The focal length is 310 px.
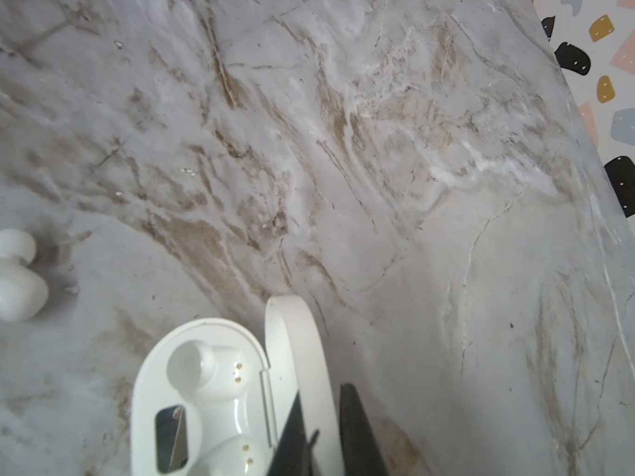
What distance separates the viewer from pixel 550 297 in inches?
8.55

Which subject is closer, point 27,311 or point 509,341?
point 27,311

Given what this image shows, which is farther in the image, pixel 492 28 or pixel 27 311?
pixel 492 28

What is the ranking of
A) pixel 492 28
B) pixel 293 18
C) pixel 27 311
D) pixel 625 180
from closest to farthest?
pixel 27 311
pixel 293 18
pixel 492 28
pixel 625 180

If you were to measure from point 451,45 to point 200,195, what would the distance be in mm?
244

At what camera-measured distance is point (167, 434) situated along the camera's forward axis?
0.09 meters

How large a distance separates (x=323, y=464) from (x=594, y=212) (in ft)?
1.09

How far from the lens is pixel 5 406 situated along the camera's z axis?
0.323ft

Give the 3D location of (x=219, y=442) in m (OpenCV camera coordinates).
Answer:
(-0.029, 0.057, 0.097)

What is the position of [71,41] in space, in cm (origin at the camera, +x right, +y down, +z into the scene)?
(-10.6, -7.9, 13.3)

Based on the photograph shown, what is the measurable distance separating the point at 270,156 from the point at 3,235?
10.1 centimetres

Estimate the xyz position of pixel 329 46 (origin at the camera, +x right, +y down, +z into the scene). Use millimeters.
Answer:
(8, -116, 195)

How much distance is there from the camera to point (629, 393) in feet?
0.74

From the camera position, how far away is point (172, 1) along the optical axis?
0.16 m

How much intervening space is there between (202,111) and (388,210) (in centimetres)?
11.0

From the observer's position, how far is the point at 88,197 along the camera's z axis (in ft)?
0.40

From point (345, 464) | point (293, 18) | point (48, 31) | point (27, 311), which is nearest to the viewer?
point (345, 464)

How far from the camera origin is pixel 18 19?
0.13 meters

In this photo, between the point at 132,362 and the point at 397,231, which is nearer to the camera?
the point at 132,362

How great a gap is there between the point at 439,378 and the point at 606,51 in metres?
0.39

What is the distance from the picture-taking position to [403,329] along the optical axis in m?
0.16

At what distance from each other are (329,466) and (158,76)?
0.523ft

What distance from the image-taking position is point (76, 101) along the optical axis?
0.13 meters
